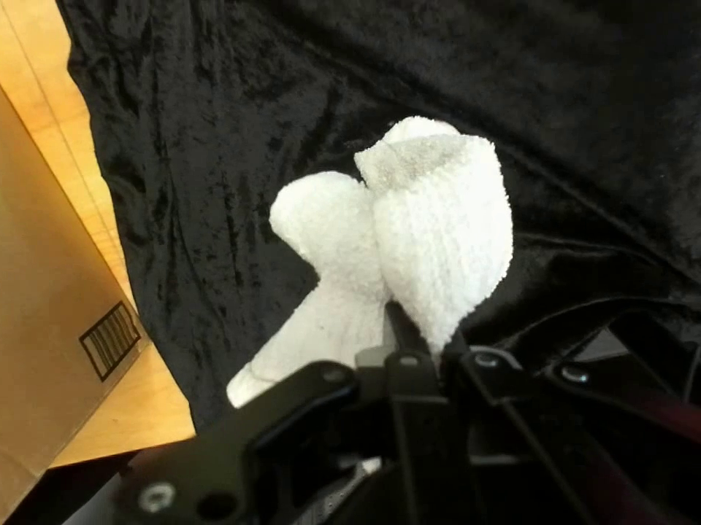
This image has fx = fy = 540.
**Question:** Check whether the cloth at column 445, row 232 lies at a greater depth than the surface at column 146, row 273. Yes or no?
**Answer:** No.

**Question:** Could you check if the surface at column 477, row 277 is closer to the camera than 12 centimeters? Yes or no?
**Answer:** No.

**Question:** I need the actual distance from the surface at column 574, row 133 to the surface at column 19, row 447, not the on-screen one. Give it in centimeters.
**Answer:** Approx. 42 centimeters.

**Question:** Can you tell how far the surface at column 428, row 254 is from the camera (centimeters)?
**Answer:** Approx. 15 centimeters.

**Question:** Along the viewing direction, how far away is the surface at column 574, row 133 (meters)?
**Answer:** Approx. 0.40 meters.

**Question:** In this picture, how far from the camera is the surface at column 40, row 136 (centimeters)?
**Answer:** Approx. 42 centimeters.

